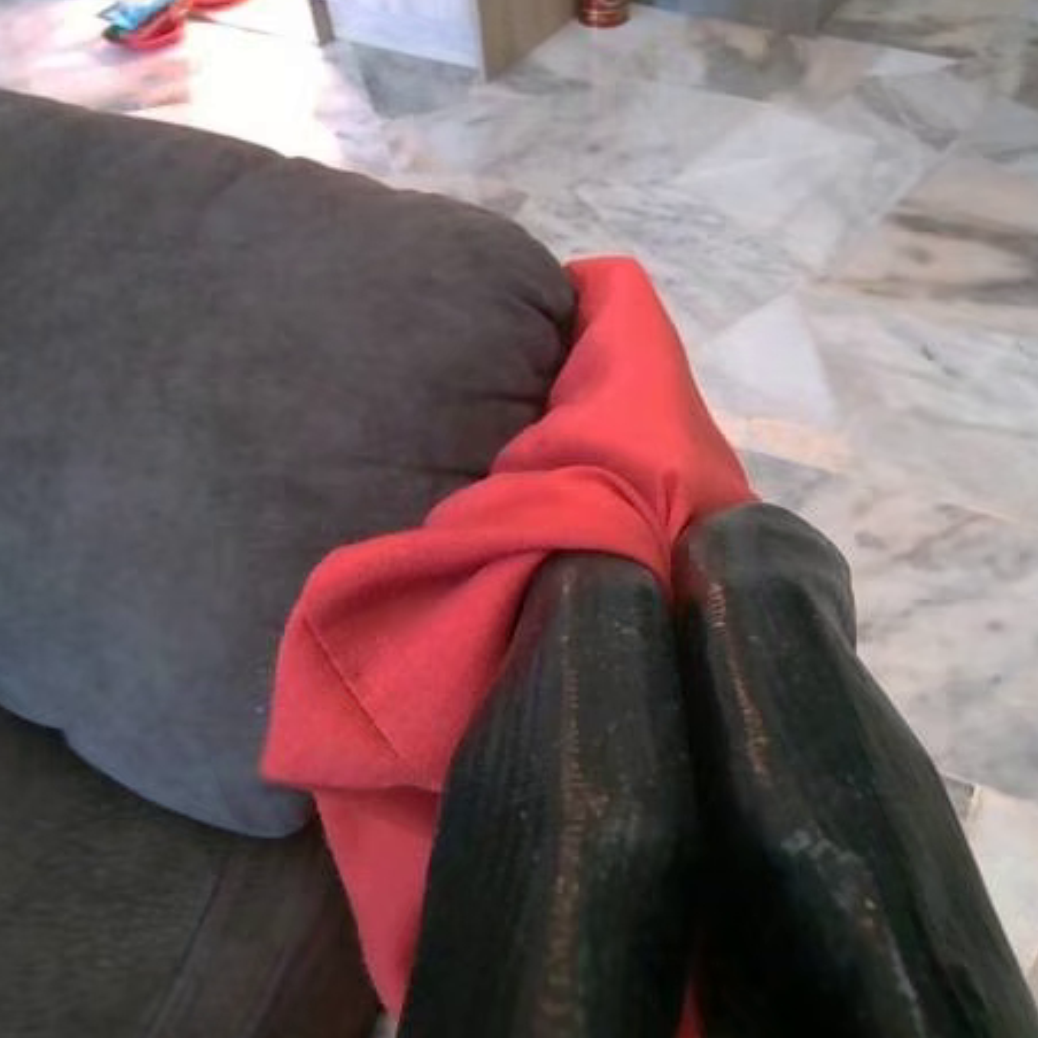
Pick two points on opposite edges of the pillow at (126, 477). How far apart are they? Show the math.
Physical size: about 27.5 cm
Endpoints: (57, 727), (221, 139)
Size in pixels = sqrt((221 - 57)^2 + (727 - 139)^2) = 610 px
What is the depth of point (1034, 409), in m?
1.115
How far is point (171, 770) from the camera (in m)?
0.338
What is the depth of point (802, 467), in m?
1.062
